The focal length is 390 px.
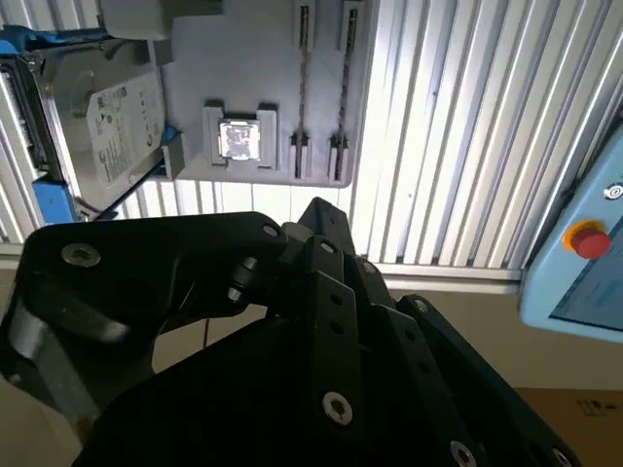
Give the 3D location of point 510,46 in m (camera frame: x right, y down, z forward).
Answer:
(0.165, -0.155, 0.315)

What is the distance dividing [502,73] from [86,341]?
0.364m

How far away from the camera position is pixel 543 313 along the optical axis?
16.59 inches

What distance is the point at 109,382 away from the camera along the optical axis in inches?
2.56

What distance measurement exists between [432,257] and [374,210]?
9.2 centimetres

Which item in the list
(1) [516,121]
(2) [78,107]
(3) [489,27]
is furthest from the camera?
(1) [516,121]

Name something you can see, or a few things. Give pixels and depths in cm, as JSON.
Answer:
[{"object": "red button", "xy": [584, 242], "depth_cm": 35.4}]

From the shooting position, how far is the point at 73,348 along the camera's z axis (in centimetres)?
6.6

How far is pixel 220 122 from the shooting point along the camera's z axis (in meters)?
0.334

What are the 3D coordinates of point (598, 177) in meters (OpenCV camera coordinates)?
(0.259, -0.050, 0.344)

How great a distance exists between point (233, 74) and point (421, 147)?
18.2 centimetres

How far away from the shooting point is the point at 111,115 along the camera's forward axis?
25.1 centimetres

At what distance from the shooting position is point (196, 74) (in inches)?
12.69

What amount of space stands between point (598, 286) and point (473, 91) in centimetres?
25.3

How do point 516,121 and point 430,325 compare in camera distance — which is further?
point 516,121

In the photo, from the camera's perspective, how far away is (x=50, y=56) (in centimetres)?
19.4

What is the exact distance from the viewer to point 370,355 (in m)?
0.090
